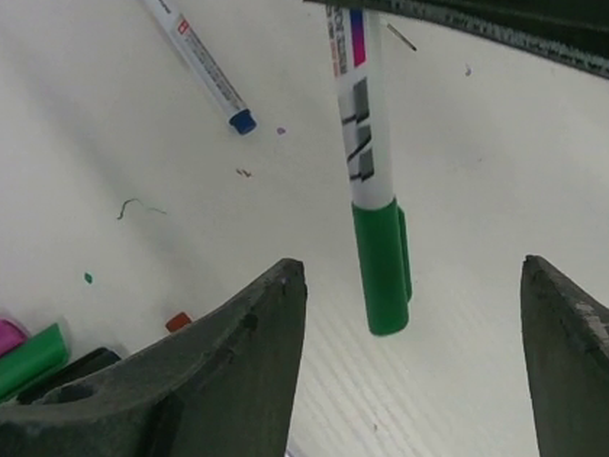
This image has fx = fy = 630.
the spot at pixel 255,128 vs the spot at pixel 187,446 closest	spot at pixel 187,446
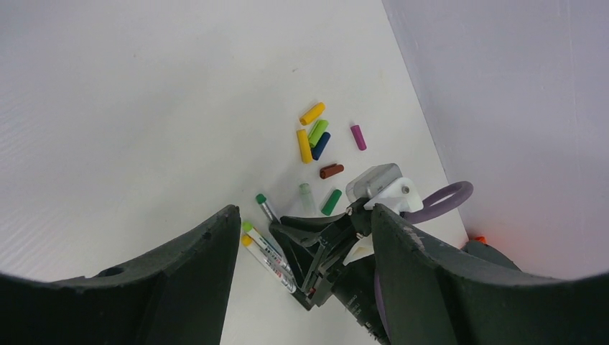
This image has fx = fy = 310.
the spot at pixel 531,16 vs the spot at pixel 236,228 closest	spot at pixel 236,228
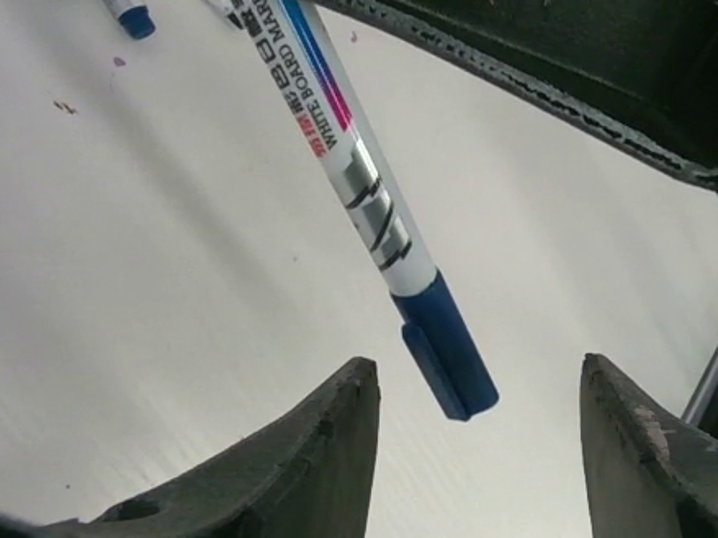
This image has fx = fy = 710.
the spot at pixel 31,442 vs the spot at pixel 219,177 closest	spot at pixel 31,442
